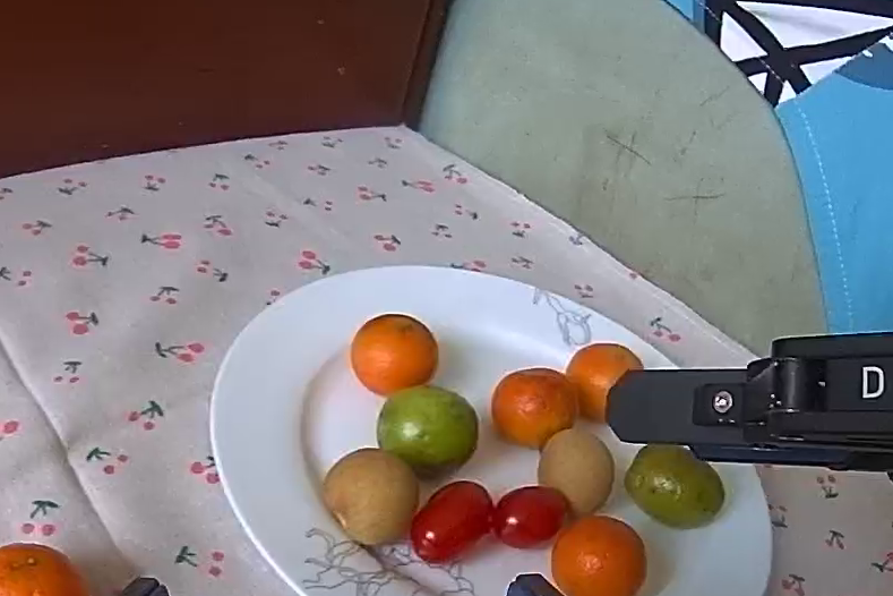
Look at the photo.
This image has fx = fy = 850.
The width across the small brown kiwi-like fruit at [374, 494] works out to 28 millimetres.
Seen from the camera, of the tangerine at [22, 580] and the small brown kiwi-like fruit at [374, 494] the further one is the small brown kiwi-like fruit.
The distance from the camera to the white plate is 286 millimetres.
